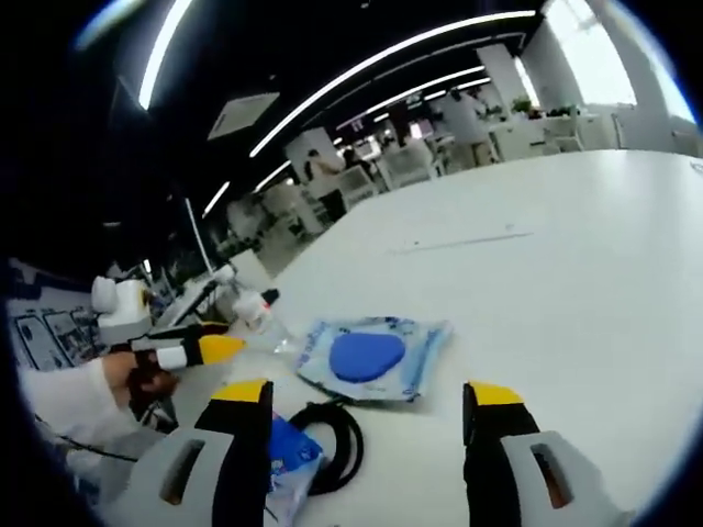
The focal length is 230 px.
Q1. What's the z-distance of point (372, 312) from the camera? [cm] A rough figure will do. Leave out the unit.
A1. 36

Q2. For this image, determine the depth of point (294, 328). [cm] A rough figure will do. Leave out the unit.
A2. 43

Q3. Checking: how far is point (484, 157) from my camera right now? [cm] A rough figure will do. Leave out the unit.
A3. 223

